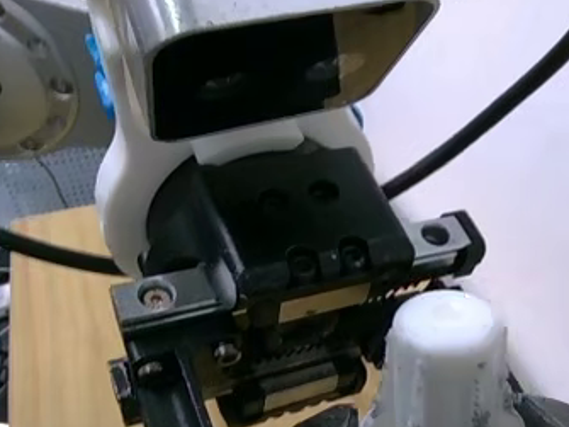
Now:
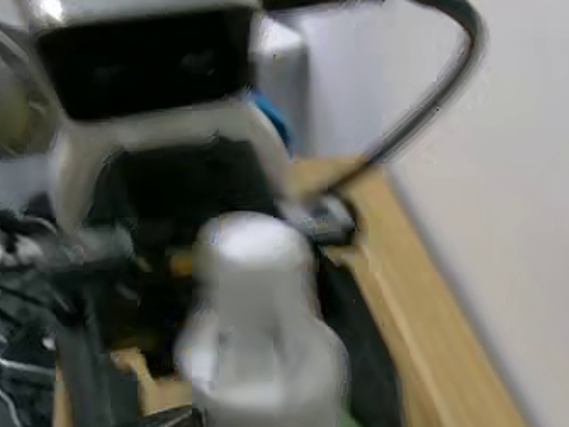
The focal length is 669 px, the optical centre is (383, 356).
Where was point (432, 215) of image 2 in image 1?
hidden
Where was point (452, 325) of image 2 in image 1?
hidden
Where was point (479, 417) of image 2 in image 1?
out of view
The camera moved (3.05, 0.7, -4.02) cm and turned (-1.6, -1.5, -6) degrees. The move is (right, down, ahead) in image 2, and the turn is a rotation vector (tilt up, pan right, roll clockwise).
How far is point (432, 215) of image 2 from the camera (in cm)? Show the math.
In image 1: hidden, so can't triangulate
Depth ~ 58.2 cm
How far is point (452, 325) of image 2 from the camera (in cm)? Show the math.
In image 1: hidden, so can't triangulate
Depth ~ 46.9 cm
